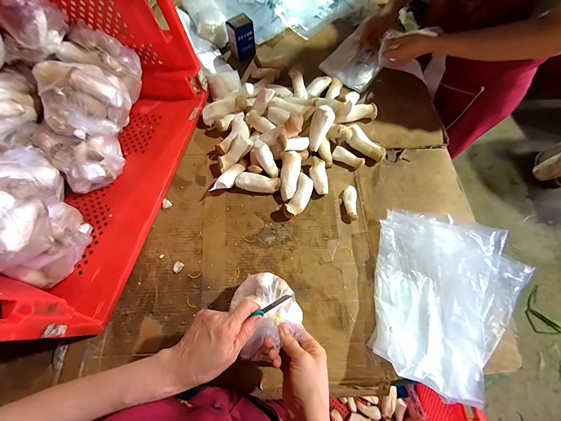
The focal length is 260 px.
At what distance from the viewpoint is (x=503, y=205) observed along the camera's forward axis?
1.50 m

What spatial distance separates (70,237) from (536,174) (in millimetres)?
2171

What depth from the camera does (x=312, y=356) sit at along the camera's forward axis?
0.34 meters

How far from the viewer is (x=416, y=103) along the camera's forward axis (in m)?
0.72

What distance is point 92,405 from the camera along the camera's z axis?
285mm

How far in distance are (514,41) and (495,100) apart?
0.17m

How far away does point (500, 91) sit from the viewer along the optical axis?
2.217 ft

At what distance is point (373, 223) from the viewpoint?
0.58 metres

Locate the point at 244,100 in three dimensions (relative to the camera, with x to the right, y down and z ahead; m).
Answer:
(-0.091, -0.275, 0.655)

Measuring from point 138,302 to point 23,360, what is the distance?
0.21 meters

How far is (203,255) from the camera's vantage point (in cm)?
55.2

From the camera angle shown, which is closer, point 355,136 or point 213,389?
point 213,389

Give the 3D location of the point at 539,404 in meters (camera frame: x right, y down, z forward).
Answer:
(1.117, 0.837, 1.124)

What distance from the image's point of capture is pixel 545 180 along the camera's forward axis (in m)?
1.55

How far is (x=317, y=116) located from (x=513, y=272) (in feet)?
1.64

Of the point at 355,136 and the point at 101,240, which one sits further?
the point at 355,136

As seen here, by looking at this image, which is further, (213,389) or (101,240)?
(101,240)

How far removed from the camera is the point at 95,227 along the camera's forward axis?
1.821 feet

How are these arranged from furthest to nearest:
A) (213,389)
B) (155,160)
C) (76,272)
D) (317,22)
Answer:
1. (317,22)
2. (155,160)
3. (76,272)
4. (213,389)

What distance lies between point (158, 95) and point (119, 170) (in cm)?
22.5

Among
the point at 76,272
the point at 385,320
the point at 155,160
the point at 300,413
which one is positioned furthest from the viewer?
the point at 155,160

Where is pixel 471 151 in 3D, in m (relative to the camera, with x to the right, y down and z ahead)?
(1.232, -0.378, 1.679)

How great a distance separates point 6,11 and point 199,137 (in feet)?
1.21
